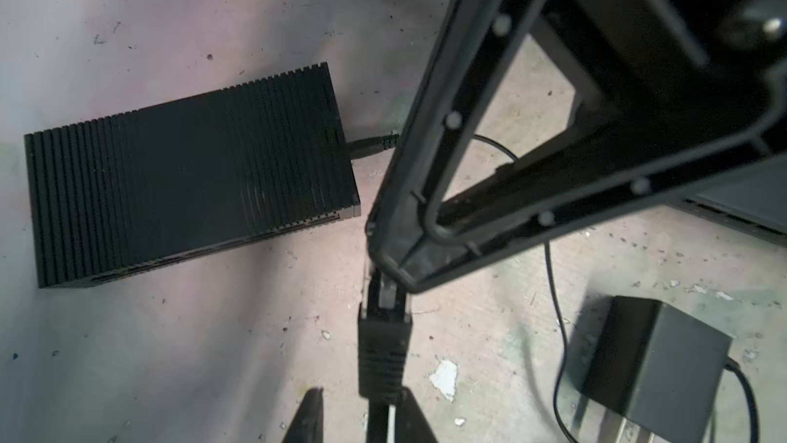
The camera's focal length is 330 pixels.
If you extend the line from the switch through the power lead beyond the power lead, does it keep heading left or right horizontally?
right
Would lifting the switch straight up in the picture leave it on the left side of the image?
yes
